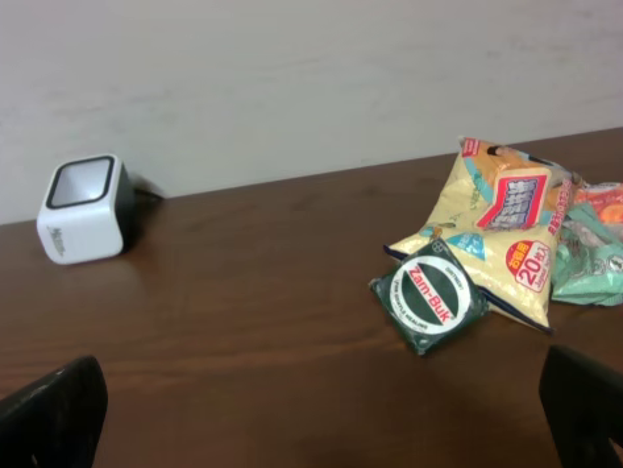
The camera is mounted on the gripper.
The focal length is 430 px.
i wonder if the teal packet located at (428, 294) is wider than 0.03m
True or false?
True

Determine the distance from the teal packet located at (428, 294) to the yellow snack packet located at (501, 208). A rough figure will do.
0.14m

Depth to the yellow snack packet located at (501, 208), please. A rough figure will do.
0.39m

